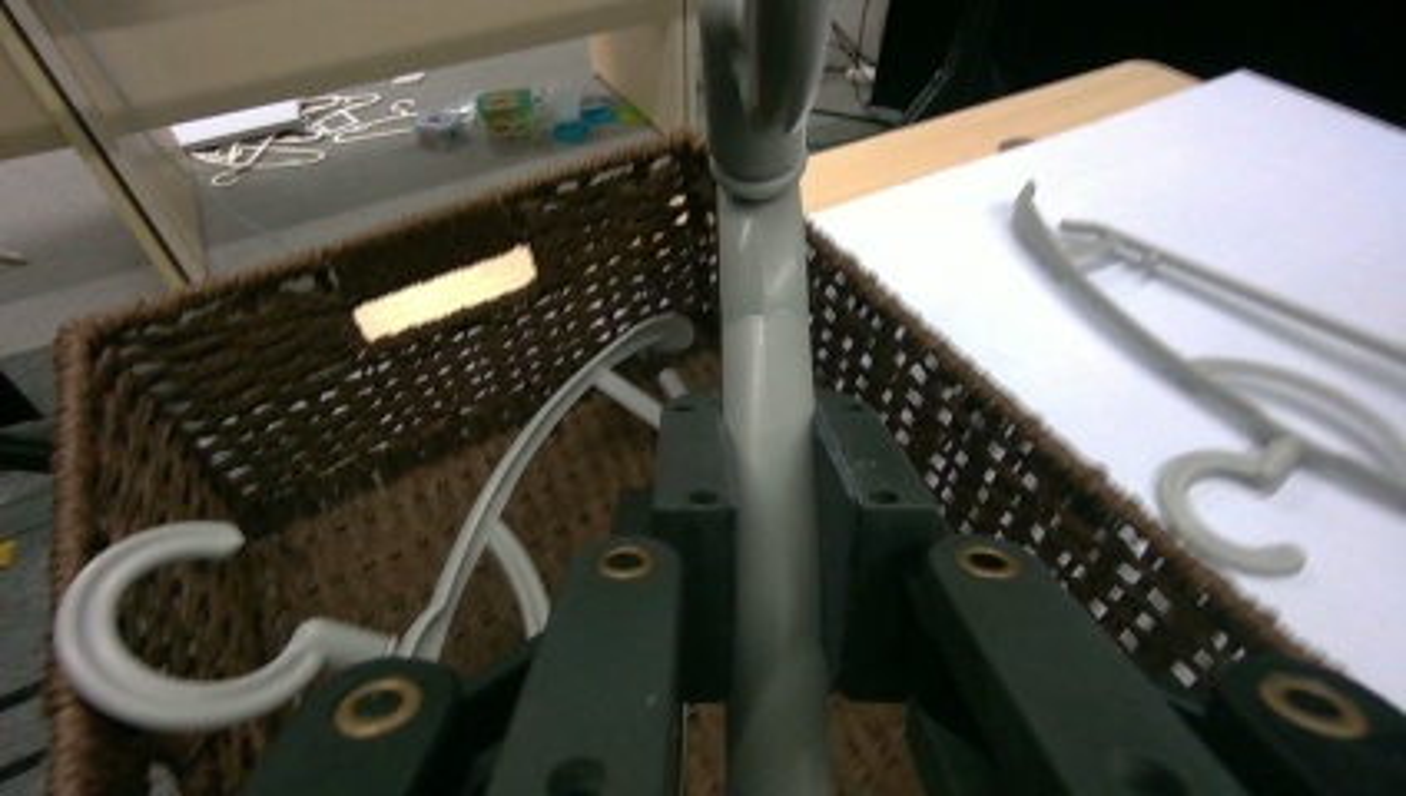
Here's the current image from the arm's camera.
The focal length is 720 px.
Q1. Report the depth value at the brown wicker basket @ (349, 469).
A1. 33.6 cm

